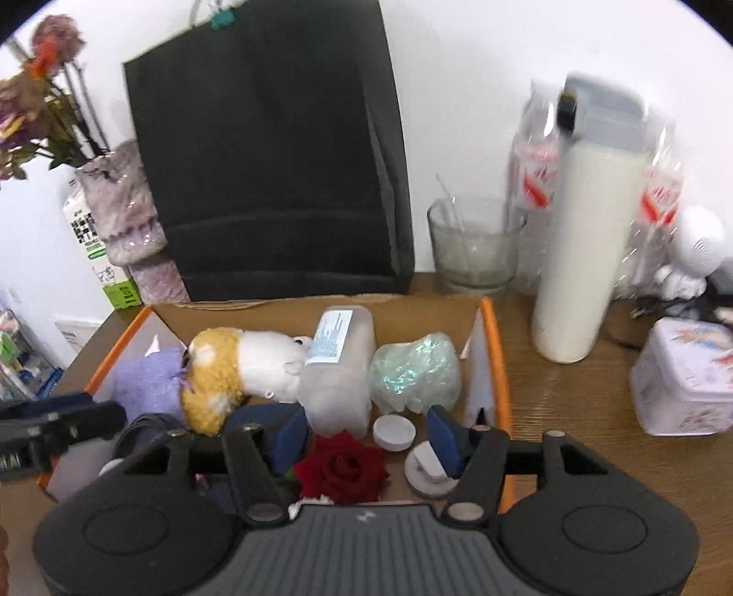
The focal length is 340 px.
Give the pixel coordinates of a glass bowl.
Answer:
(474, 243)

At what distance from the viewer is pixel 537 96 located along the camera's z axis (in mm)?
228

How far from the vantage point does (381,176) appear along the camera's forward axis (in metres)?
0.231

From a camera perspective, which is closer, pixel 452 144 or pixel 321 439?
pixel 321 439

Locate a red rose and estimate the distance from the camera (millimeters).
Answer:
[341, 468], 193 millimeters

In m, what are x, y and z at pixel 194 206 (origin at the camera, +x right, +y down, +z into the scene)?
(-0.172, -0.122, 0.289)

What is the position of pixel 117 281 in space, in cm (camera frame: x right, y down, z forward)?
(-38.5, -7.4, 41.6)

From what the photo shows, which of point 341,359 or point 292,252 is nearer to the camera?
point 341,359

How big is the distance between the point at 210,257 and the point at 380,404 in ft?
0.778

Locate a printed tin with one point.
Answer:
(687, 381)

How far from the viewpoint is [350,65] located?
0.578ft

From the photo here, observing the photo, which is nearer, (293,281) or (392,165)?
(392,165)

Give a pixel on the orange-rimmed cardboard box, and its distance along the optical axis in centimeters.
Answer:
[497,367], 19.1 centimeters

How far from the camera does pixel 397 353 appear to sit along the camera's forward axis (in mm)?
235

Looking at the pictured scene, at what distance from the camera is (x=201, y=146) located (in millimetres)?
246

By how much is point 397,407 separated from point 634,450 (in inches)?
7.67

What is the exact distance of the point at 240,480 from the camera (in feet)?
0.215

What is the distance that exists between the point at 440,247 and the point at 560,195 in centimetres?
11.1

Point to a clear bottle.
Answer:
(341,367)

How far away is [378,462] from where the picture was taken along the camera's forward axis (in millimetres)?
205

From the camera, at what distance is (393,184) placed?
0.901 feet

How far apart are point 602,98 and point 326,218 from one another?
225 millimetres

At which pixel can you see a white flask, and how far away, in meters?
[582,239], 0.195 meters
